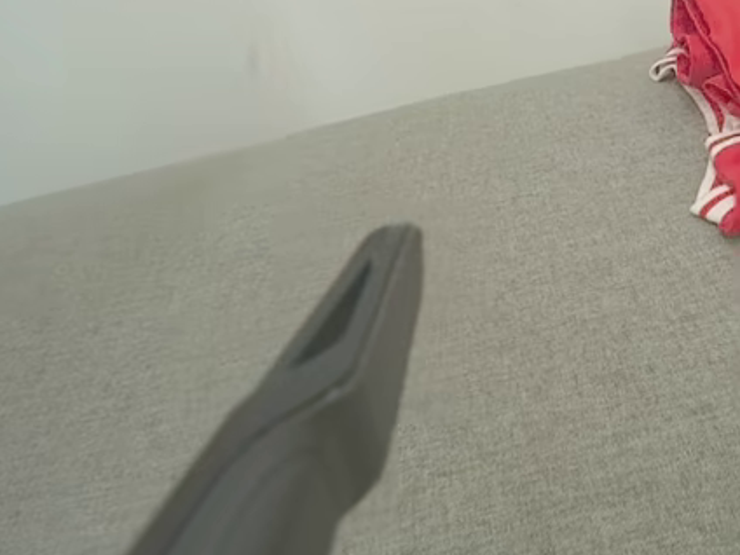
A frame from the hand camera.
Estimate how far from the lens pixel [721, 330] is. [centimetres] Just the number. -> 23.6
Say which is more distant from the camera: pixel [192, 198] or pixel [346, 423]. -> pixel [192, 198]
Which of pixel [95, 98] and pixel [547, 480] is at the front, depth-wise? -> pixel [547, 480]
Estimate how far from the lens pixel [609, 494] is. [centimetres] Just the number. -> 20.8
Find the distance between pixel [527, 70] and the camera. [centimetres] Just the number. -> 61.8
